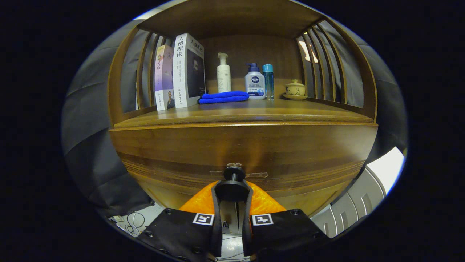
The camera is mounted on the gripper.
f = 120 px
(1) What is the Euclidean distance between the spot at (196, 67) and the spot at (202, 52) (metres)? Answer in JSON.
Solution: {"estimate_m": 0.108}
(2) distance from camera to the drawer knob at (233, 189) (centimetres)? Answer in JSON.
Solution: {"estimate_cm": 11.6}
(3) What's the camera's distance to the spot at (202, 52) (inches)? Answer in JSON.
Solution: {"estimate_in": 12.6}
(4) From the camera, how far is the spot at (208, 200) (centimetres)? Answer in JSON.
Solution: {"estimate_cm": 9.6}
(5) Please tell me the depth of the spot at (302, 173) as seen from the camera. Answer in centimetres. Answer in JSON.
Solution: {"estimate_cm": 14.5}
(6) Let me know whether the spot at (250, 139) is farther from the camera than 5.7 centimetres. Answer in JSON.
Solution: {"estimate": true}
